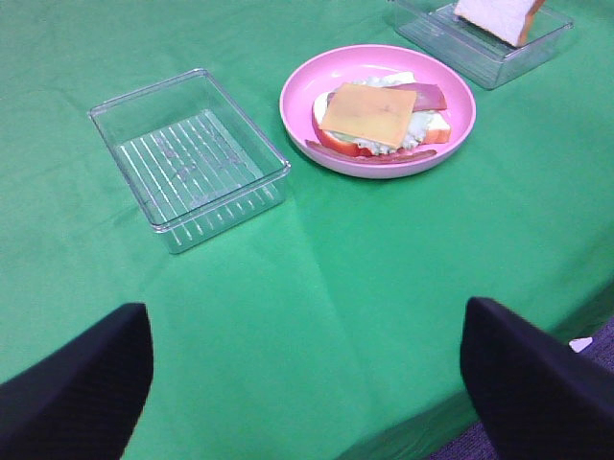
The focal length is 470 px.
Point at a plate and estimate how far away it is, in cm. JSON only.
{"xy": [338, 66], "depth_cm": 57.7}
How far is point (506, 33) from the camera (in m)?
0.62
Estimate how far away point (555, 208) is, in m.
0.45
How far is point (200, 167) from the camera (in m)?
0.50
